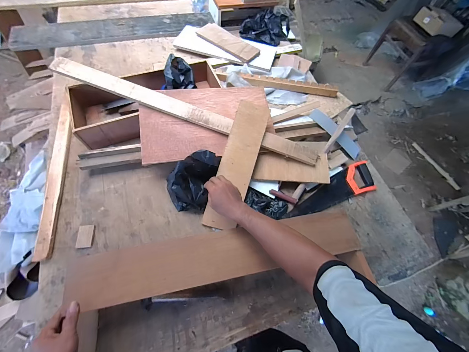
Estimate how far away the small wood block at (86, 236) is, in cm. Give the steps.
Edge pixels: (87, 224), (83, 248)
Actual span ≈ 7.5 cm
Apparent span = √((87 − 83)² + (248 − 224)²) = 24 px
Focal length ≈ 210 px
Distance = focal length × actual span / apparent span = 210 × 7.5 / 24 = 65.6 cm
